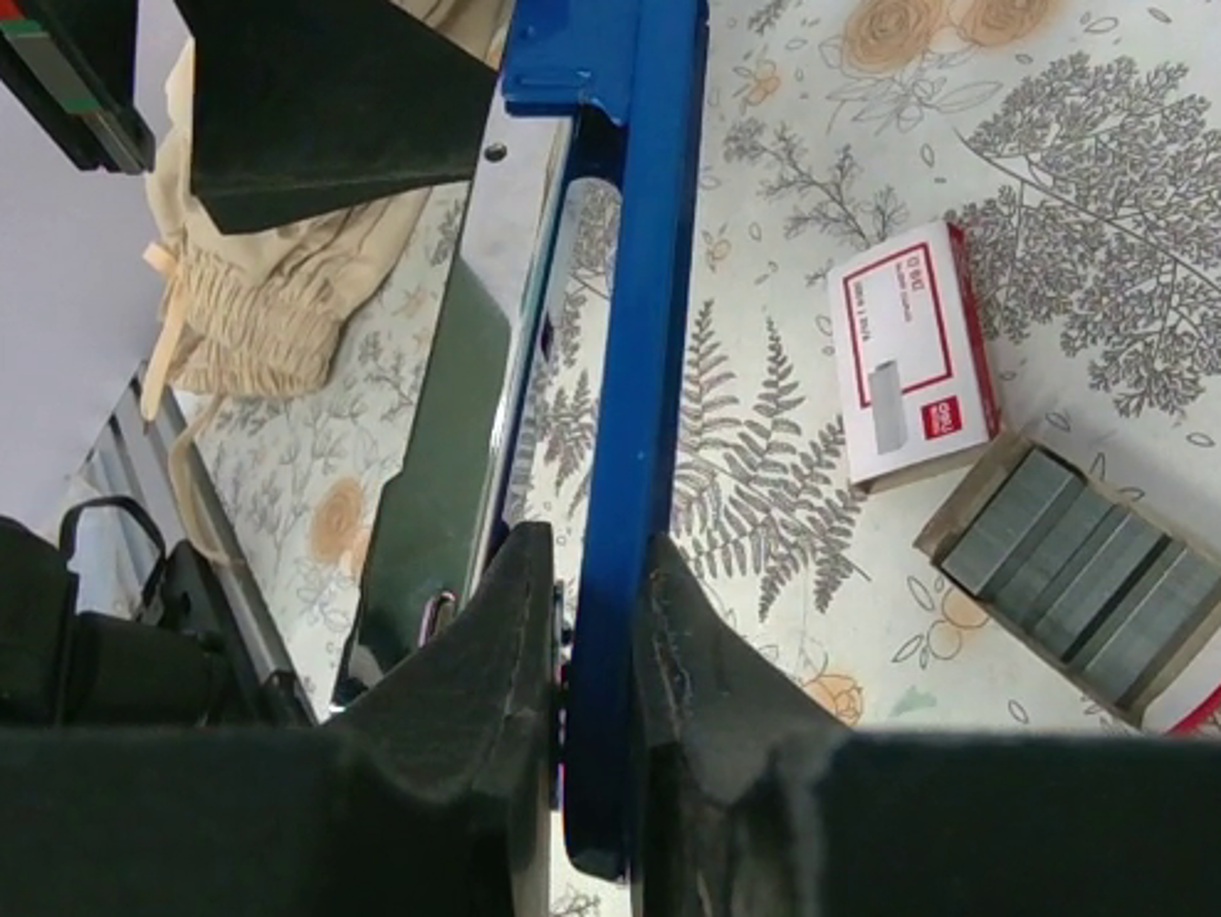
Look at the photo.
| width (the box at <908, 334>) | 1.6 in |
